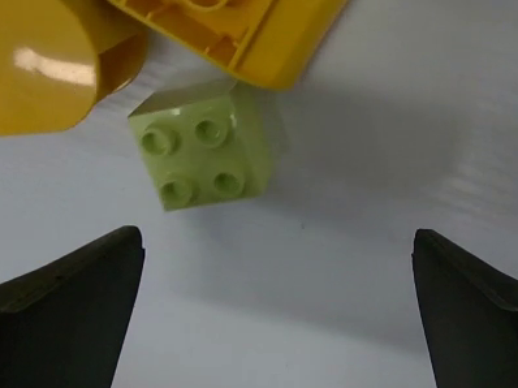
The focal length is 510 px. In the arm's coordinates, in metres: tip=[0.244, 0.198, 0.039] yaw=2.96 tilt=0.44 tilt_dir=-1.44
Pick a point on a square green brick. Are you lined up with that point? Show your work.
Square green brick: pixel (201, 138)
Going straight down, the gripper lands at: (288, 201)
Offset right in the picture ≈ -0.021 m
Offset up in the picture ≈ 0.030 m
Picture right, in the arm's axes = (cos(yaw), sin(yaw)) = (cos(2.96), sin(2.96)) = (-0.984, 0.181)
Picture up, in the arm's axes = (-sin(yaw), cos(yaw)) = (-0.181, -0.984)
Move = offset right × picture right + offset up × picture up = -0.021 × (-0.984, 0.181) + 0.030 × (-0.181, -0.984) = (0.015, -0.033) m
Goal = tip + move = (0.244, 0.198) + (0.015, -0.033) = (0.259, 0.165) m
Length of the move = √(0.015² + (-0.033)²) = 0.036 m
Lined up (within 0.02 m)? 0.036 ≥ 0.02, so no
